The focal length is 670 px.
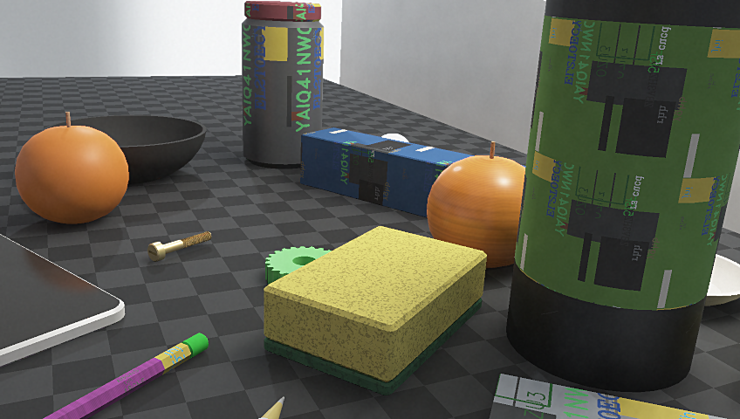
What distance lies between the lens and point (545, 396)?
27.0cm

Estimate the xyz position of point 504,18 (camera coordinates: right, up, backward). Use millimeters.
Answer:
(168, 237, -834)

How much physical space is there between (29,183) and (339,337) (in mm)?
257

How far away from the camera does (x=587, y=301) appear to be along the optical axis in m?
0.287

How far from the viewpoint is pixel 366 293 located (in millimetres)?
301

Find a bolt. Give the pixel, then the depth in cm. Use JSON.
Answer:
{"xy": [161, 250], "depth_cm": 40.2}

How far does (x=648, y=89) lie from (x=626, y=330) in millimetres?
102

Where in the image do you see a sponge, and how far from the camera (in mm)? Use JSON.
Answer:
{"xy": [374, 306], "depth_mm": 289}

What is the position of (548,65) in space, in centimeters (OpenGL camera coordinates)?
(7.6, 6.1, -28.5)

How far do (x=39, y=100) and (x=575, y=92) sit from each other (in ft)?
2.683

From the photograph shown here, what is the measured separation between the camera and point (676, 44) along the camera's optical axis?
24.8cm

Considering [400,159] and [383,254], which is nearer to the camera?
[383,254]

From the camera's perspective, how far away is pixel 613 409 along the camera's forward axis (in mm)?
263

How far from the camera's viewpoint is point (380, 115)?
90.5 cm

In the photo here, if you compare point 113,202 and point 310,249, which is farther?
point 113,202

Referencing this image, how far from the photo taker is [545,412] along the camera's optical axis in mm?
259

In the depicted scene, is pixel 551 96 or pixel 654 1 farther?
pixel 551 96

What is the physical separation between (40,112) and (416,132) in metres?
0.460

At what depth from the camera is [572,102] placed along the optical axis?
273 mm
